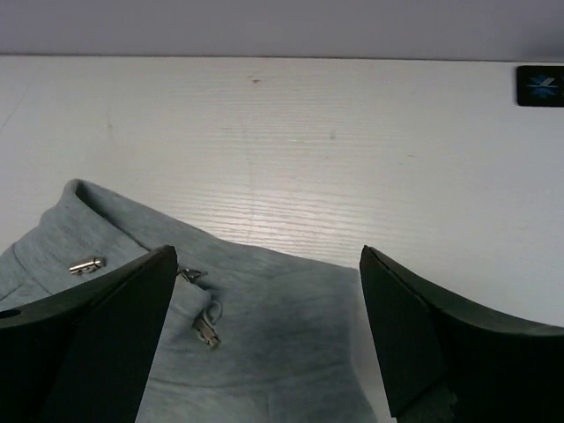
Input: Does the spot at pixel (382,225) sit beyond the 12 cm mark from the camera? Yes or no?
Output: yes
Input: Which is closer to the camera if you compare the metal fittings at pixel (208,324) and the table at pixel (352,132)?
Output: metal fittings
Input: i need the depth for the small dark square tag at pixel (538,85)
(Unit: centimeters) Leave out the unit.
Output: 26.0
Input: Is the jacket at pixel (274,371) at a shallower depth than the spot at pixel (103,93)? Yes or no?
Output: yes
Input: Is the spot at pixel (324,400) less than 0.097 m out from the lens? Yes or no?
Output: no
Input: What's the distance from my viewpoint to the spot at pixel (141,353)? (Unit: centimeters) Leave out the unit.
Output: 11.3
